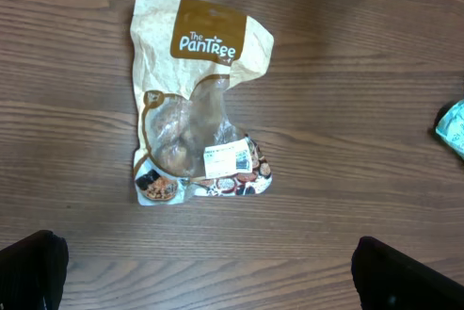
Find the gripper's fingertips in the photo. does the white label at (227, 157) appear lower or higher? Higher.
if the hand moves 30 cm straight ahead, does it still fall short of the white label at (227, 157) No.
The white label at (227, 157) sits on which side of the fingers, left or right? Right.
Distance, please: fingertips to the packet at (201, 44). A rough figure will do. 23 cm.
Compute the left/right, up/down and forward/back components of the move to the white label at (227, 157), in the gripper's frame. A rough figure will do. Right 2 cm; down 8 cm; forward 20 cm.
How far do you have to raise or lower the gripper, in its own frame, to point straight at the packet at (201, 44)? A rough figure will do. Up 3 cm.
